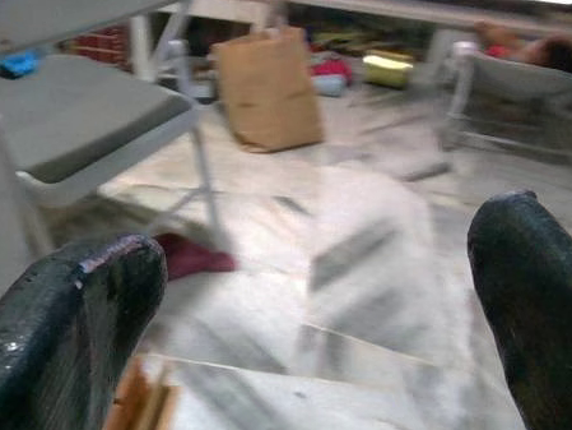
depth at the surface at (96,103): 92.2 centimetres.
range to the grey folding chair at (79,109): 89.9 centimetres.
